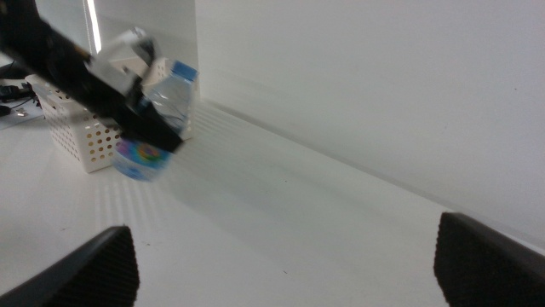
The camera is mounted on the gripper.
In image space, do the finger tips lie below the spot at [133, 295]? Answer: No.
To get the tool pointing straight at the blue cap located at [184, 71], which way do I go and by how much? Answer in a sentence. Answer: Getting the TCP in line with the blue cap located at [184, 71] takes 113 millimetres to the left and 6 millimetres up.
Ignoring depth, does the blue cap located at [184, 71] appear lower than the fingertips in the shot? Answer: No.
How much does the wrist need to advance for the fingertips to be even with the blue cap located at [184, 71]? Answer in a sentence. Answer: The along-axis distance from the fingertips to the blue cap located at [184, 71] works out to 373 millimetres.
